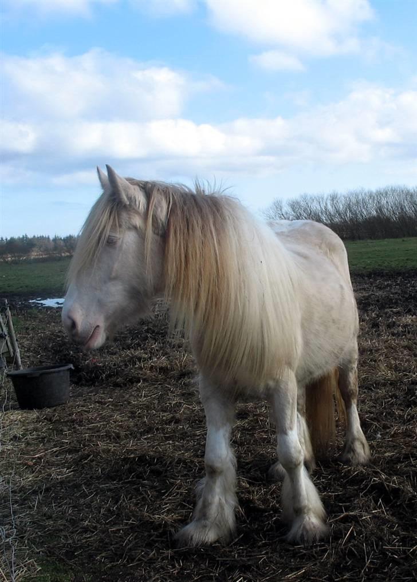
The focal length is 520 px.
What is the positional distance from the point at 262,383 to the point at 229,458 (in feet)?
1.84

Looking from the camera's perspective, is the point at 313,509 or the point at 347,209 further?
the point at 347,209

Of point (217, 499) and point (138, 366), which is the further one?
point (138, 366)

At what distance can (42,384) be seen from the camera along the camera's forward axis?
5.39 metres

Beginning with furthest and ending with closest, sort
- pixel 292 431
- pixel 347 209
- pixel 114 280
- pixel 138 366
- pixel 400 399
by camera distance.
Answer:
pixel 347 209
pixel 138 366
pixel 400 399
pixel 292 431
pixel 114 280

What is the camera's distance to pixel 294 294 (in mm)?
2936

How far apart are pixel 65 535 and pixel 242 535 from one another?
1.03 meters

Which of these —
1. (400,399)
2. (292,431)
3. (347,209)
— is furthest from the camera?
(347,209)

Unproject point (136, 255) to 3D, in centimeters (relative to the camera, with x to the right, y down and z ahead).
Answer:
(-34, -17, 242)

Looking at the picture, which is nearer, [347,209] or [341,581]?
[341,581]

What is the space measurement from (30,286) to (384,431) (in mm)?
17284

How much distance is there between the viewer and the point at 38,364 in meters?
7.45

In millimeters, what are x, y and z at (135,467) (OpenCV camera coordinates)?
(-532, 1288, 3766)

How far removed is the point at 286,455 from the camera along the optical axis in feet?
9.28

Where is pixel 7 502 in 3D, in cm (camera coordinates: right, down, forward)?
(-134, 141, 345)

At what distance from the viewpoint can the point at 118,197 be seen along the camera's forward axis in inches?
93.4

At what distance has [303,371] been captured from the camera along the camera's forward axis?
3215 millimetres

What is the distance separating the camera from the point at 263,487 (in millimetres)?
3410

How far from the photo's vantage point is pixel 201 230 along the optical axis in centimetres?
249

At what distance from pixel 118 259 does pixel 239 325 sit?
69cm

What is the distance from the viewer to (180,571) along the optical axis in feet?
8.53

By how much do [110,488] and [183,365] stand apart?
9.22ft

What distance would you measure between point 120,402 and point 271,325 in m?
3.09
